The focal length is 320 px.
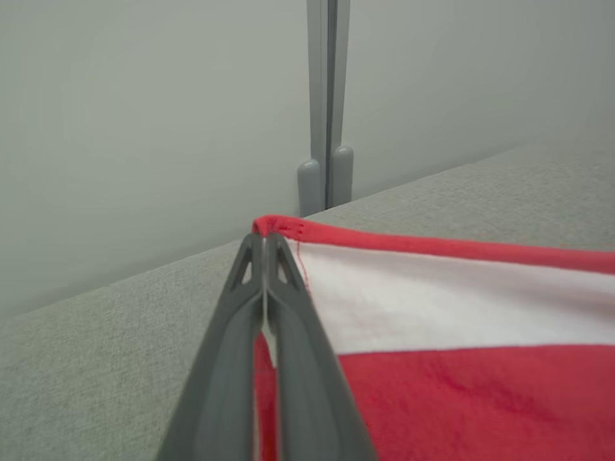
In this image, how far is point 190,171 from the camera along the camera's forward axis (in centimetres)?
45.1

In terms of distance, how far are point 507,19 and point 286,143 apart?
1.260 feet

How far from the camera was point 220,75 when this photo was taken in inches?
15.48

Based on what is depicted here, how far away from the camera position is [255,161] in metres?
0.49

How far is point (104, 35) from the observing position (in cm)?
31.7

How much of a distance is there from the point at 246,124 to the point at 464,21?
37.0cm

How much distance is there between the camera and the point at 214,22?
1.159 feet

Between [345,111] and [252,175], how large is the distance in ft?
0.58

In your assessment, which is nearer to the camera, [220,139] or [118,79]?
[118,79]

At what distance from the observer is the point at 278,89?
43.6 centimetres

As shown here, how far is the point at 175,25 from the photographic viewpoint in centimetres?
34.0

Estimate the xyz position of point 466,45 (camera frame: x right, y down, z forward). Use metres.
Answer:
(0.251, -0.292, 0.510)

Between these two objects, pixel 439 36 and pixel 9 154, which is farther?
pixel 439 36

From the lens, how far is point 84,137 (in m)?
0.37

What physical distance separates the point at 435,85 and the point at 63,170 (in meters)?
0.58

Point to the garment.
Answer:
(503, 397)

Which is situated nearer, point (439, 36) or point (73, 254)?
point (73, 254)

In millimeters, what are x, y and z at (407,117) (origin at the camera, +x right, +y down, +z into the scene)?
(167, -190, 543)
